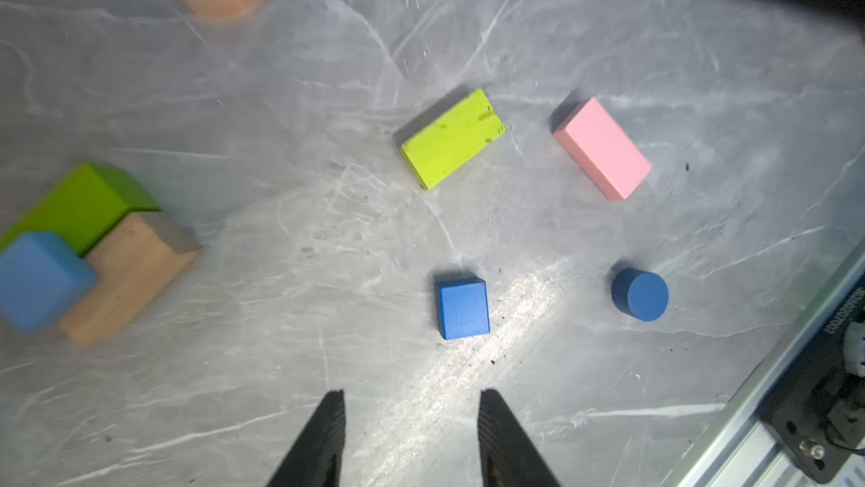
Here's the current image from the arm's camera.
in-plane offset from the gripper's centerline to the lime green brick at pixel x=468, y=126 (centimeters; use signs: + is right and up) = (3.7, 3.5)
tool tip to the smooth light blue cube at pixel x=464, y=319 (centimeters) = 12.3
the dark blue cylinder at pixel x=638, y=287 forward offset from the fingertips along the gripper's pointing direction (centimeters) = 12.0
the lime green brick at pixel x=468, y=126 depth value (centimeters) = 21.3
sideways move to the dark blue cylinder at pixel x=638, y=287 (centimeters; use signs: + is right) = 15.0
